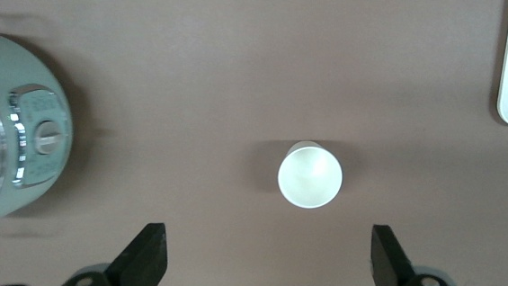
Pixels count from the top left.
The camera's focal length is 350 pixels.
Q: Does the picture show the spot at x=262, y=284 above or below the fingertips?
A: In the picture, the spot at x=262, y=284 is below the fingertips.
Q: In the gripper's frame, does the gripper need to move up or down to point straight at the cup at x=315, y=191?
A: Move the gripper down.
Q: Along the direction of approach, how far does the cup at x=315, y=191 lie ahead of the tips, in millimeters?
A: Around 261 millimeters to go.
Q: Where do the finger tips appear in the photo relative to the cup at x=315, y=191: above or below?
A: In the photo, the finger tips are below the cup at x=315, y=191.
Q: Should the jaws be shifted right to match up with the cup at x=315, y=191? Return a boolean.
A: true
